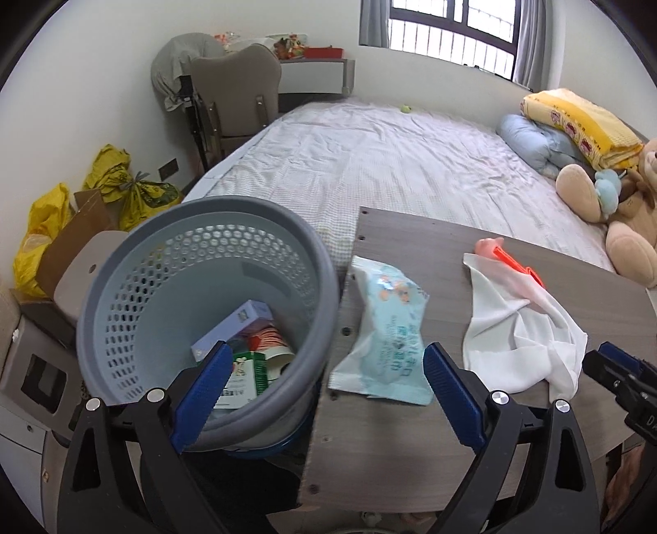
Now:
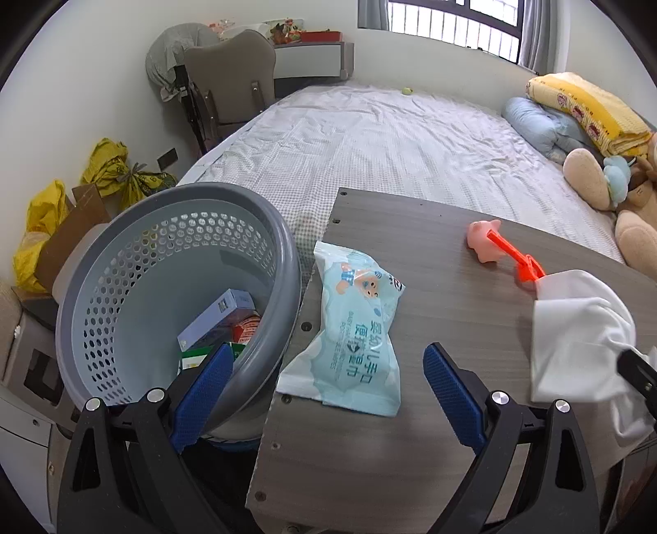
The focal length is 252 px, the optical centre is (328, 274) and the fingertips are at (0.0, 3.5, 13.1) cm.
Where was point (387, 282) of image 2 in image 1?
[415, 292]
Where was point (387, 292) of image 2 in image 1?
[416, 300]
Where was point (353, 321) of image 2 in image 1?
[396, 324]
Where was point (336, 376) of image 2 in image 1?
[382, 371]
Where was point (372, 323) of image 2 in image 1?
[409, 325]
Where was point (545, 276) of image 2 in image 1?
[543, 286]
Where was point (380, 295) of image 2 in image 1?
[411, 302]
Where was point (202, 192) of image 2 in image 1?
[230, 205]
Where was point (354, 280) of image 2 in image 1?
[393, 289]
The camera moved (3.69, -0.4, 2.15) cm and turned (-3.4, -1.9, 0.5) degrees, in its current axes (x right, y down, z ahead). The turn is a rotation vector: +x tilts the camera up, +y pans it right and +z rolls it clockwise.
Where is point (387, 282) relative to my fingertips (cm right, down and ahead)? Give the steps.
Match in image 1: (415, 292)
Lens distortion: too large to triangulate
Estimated depth: about 17.1 cm
Right of the camera = (x - centre x) * depth / focal length = (387 - 328) * 17.1 / 252 = 4.0 cm
Down from the camera = (y - centre y) * depth / focal length = (282 - 274) * 17.1 / 252 = 0.5 cm
Offset = (right, down, depth) - fingertips = (4.0, 0.5, 17.1) - (0.0, 3.5, 13.1) = (4.0, -3.0, 4.0) cm
Between the fingers? no
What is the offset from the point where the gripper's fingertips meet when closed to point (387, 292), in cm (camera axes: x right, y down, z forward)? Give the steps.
Match in image 1: (416, 300)
Lens distortion: too large to triangulate
Estimated depth: about 17.0 cm
Right of the camera = (x - centre x) * depth / focal length = (387 - 328) * 17.0 / 252 = 4.0 cm
Down from the camera = (y - centre y) * depth / focal length = (292 - 274) * 17.0 / 252 = 1.2 cm
Offset = (right, down, depth) - fingertips = (4.0, 1.2, 17.0) - (0.0, 3.5, 13.1) = (4.0, -2.3, 3.9) cm
Between the fingers? no
